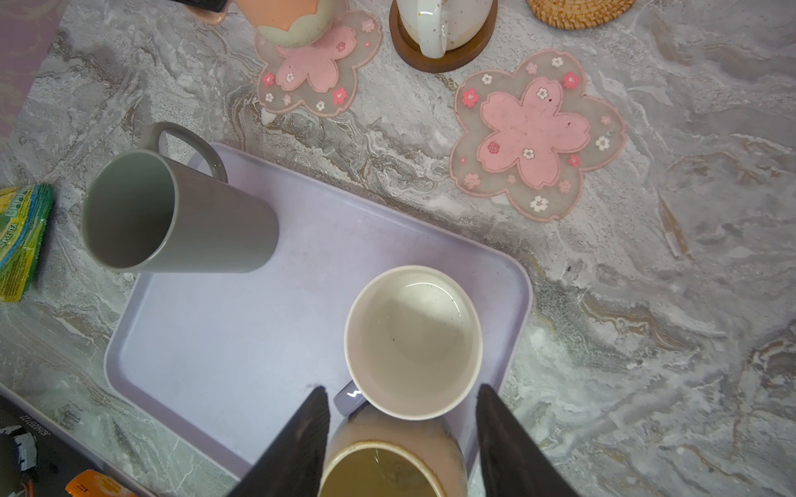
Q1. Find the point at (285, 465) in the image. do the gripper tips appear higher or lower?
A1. higher

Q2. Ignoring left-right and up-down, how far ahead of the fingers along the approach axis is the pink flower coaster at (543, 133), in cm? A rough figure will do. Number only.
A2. 21

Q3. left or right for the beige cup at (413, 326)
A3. right

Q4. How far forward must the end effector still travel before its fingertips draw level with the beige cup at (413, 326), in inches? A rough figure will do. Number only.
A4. 5

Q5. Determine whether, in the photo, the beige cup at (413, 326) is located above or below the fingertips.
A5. above

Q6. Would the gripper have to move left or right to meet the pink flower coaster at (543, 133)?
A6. right

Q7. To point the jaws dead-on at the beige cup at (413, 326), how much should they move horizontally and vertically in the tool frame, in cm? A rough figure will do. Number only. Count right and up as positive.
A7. 1, -9

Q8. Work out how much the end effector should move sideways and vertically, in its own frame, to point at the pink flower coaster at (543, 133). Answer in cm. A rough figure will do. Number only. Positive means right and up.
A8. 14, 5

